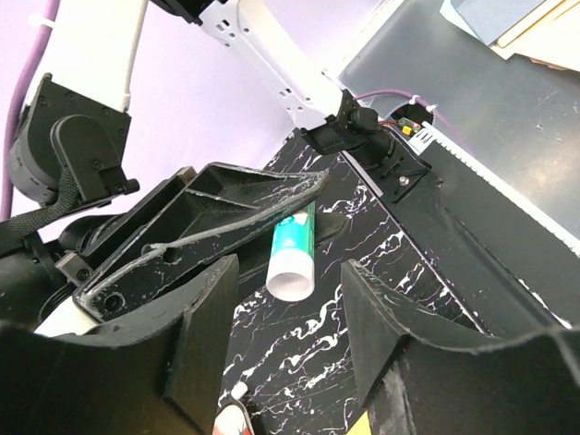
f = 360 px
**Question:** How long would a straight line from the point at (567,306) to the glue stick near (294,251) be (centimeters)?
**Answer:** 34.3

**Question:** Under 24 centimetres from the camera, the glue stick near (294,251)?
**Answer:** yes

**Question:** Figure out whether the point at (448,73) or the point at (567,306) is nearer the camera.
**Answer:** point at (567,306)

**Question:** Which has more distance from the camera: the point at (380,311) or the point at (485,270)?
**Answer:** point at (485,270)

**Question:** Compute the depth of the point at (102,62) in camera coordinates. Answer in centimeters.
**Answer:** 25.9

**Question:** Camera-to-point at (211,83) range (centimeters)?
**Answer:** 74.0

